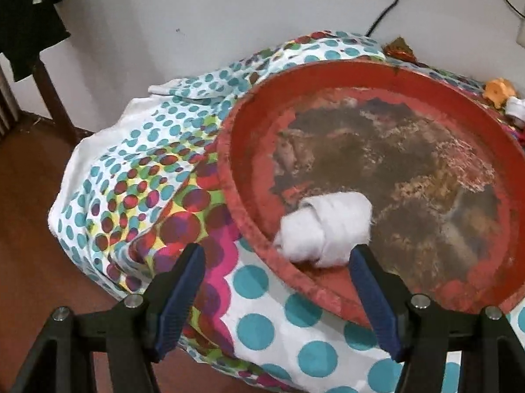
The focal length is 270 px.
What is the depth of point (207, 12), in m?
0.515
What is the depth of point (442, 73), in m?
0.403
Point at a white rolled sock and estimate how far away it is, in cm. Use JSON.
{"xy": [325, 229], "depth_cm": 15.8}
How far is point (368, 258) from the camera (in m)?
0.099
